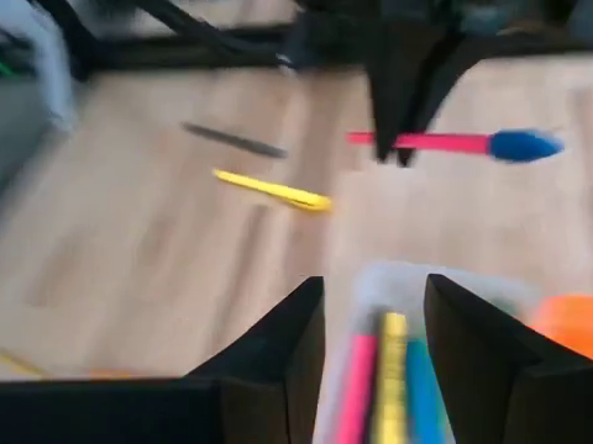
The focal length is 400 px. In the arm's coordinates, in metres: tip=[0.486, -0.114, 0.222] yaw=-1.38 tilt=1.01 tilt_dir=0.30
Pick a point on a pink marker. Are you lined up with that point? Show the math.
Pink marker: pixel (358, 381)
Spot straight below the gripper: (401, 424)
Offset right in the picture ≈ -0.028 m
Offset up in the picture ≈ 0.032 m
Picture right, in the arm's axes = (cos(yaw), sin(yaw)) = (cos(-1.38), sin(-1.38)) = (0.190, -0.982)
Picture up, in the arm's axes = (-sin(yaw), cos(yaw)) = (0.982, 0.190)
Move = offset right × picture right + offset up × picture up = -0.028 × (0.190, -0.982) + 0.032 × (0.982, 0.190) = (0.026, 0.034) m
New position = tip + move = (0.486, -0.114) + (0.026, 0.034) = (0.512, -0.080) m
Distance to move = √(0.026² + 0.034²) = 0.043 m
Lined up (within 0.02 m)? 0.043 ≥ 0.02, so no
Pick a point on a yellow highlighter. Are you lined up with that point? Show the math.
Yellow highlighter: pixel (304, 199)
Spot straight below the gripper: (401, 424)
Offset right in the picture ≈ -0.076 m
Offset up in the picture ≈ 0.203 m
Picture right, in the arm's axes = (cos(yaw), sin(yaw)) = (cos(-1.38), sin(-1.38)) = (0.190, -0.982)
Picture up, in the arm's axes = (-sin(yaw), cos(yaw)) = (0.982, 0.190)
Move = offset right × picture right + offset up × picture up = -0.076 × (0.190, -0.982) + 0.203 × (0.982, 0.190) = (0.185, 0.113) m
New position = tip + move = (0.486, -0.114) + (0.185, 0.113) = (0.671, -0.001) m
Distance to move = √(0.185² + 0.113²) = 0.217 m
Lined up (within 0.02 m)? 0.217 ≥ 0.02, so no
